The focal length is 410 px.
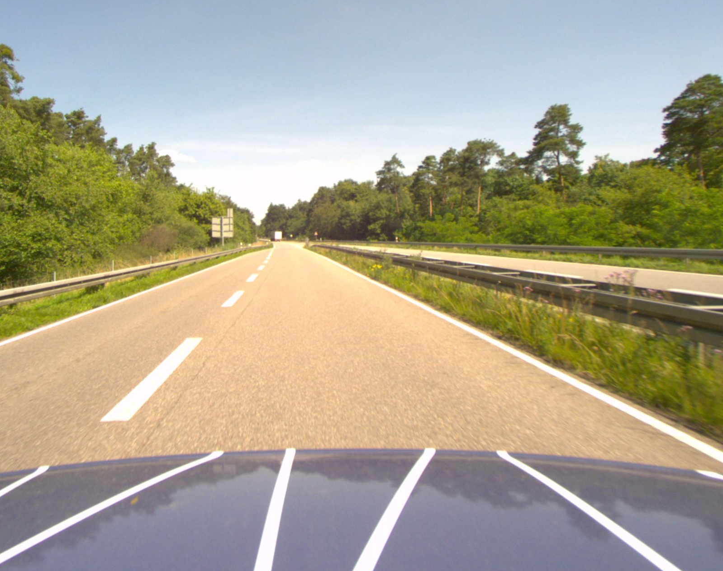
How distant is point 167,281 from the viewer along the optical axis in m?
15.7

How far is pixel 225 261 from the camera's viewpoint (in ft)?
96.8

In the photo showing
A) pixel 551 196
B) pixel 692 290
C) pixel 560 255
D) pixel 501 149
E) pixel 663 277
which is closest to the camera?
pixel 692 290

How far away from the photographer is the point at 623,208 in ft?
121

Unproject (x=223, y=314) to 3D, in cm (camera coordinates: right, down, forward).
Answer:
(-320, 66, 911)

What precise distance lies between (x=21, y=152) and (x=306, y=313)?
22051 mm

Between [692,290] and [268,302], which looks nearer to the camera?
[268,302]

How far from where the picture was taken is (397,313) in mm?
9287

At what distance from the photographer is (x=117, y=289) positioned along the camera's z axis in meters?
12.7

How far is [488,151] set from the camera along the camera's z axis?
219 feet

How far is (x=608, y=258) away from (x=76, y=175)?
3201 cm

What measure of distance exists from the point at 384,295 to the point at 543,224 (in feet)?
64.1

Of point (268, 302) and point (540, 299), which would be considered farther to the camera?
point (268, 302)

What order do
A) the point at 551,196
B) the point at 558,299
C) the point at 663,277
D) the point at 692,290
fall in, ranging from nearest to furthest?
the point at 558,299 < the point at 692,290 < the point at 663,277 < the point at 551,196

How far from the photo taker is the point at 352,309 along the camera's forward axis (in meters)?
9.70

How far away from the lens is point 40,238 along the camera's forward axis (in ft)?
50.7

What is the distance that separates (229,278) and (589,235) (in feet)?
69.9

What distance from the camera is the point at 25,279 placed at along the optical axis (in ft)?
52.7

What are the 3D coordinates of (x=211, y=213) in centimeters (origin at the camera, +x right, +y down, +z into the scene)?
(-1908, -903, 4881)

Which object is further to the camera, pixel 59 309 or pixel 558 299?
pixel 59 309

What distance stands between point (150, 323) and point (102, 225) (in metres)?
22.8

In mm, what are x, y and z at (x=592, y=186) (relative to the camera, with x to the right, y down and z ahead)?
(33512, -15180, 67432)

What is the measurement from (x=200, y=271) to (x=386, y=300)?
1385 centimetres
